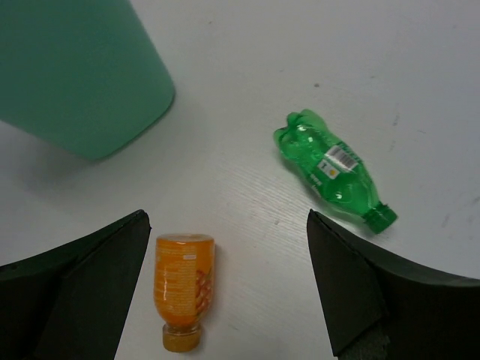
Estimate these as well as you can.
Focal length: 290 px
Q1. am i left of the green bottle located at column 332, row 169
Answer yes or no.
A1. yes

